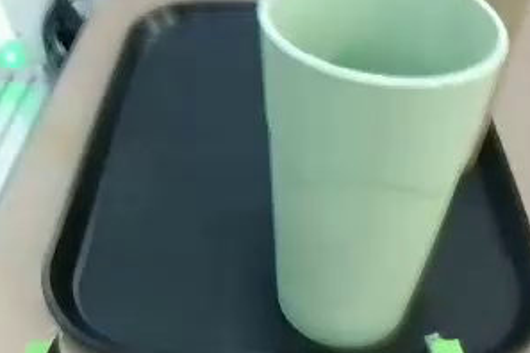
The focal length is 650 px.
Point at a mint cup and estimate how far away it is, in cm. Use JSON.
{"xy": [380, 54], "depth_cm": 26.4}
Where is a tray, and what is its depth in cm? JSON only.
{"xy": [159, 264], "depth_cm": 34.0}
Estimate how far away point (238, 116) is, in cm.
43.3
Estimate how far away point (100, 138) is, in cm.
40.7
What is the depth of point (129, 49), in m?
0.48
